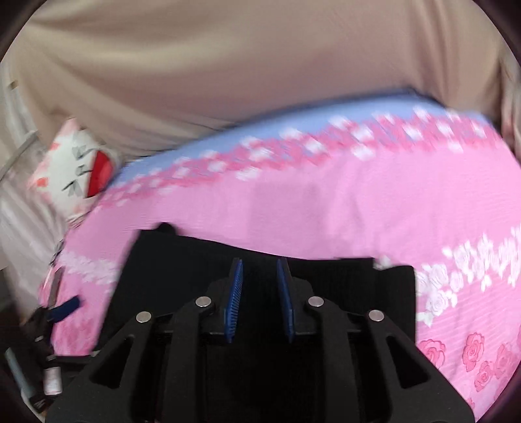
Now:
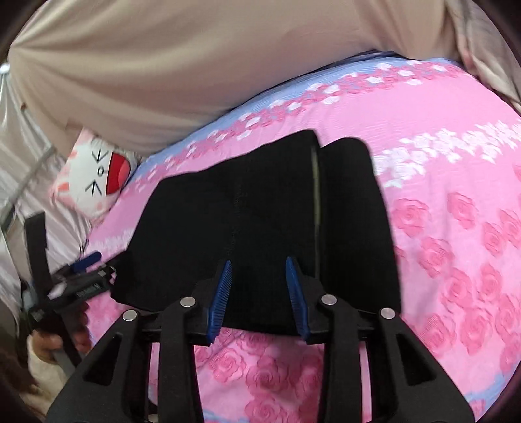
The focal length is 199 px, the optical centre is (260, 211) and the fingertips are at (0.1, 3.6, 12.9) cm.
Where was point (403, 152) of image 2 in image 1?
[443, 272]
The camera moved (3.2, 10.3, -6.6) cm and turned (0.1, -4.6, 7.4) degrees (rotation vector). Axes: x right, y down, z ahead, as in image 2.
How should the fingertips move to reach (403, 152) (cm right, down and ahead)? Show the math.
Match in image 1: (443, 272)
Lens distortion: too large to triangulate
Depth by eye ≈ 17.7 cm
Right of the camera ≈ 16.4 cm
Down from the camera ≈ -6.7 cm
From the fingertips = (right, down, depth) − fingertips = (16.4, -6.7, 17.7) − (0.1, 3.6, 12.9) = (16.3, -10.3, 4.8) cm
Would closing now pinch that exact spot? no
